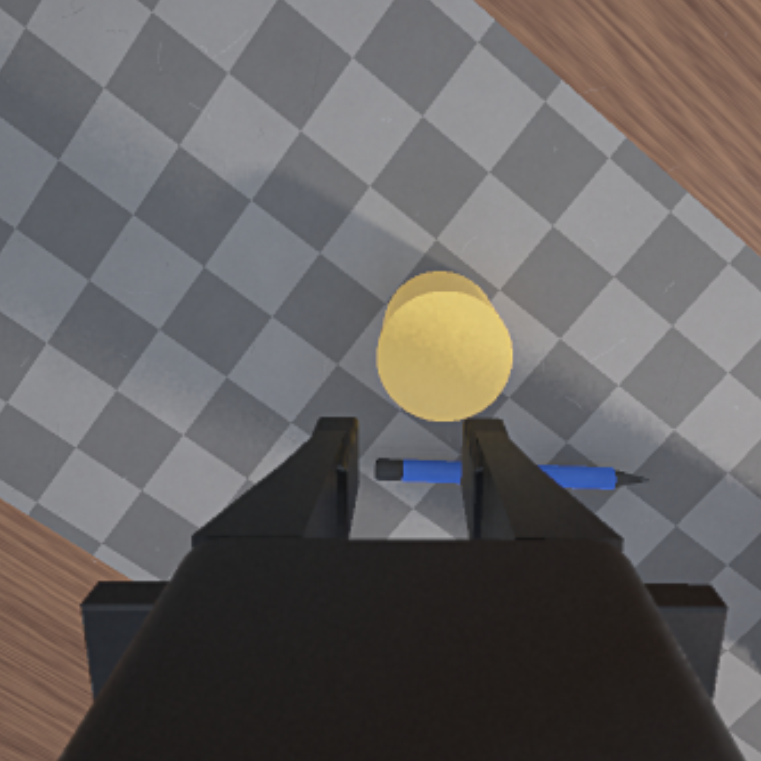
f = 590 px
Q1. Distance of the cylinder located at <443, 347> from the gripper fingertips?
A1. about 2.1 inches

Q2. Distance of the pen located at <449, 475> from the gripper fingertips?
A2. about 4.1 inches

